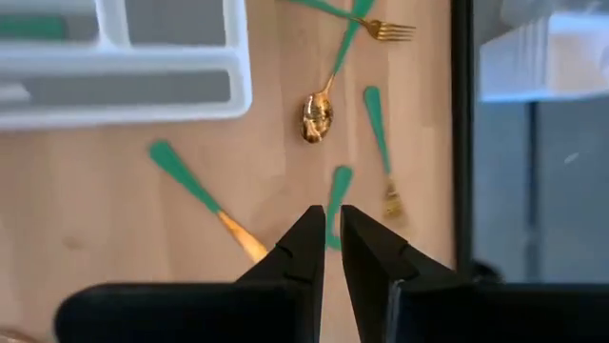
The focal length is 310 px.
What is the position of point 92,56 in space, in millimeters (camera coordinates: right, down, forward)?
(-189, -103, 274)

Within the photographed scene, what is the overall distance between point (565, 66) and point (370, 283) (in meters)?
1.713

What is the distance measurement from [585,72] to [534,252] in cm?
93.3

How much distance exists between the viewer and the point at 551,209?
5.501 ft

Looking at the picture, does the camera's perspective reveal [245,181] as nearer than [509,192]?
Yes

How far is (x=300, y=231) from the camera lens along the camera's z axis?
83 mm

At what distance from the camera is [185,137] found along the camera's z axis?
336 mm

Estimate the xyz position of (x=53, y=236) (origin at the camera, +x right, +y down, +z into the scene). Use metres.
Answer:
(-0.251, 0.065, 0.307)

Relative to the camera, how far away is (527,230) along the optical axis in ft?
5.378

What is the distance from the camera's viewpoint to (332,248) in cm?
39.4

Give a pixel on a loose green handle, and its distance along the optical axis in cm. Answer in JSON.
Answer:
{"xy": [339, 186], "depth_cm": 39.0}

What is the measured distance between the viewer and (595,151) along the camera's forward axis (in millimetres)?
1738

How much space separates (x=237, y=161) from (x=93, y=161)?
0.472 ft

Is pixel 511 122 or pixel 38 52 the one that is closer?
pixel 38 52

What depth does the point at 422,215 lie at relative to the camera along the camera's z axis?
43.0cm

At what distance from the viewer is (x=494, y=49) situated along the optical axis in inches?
54.49

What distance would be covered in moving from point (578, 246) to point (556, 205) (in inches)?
12.35
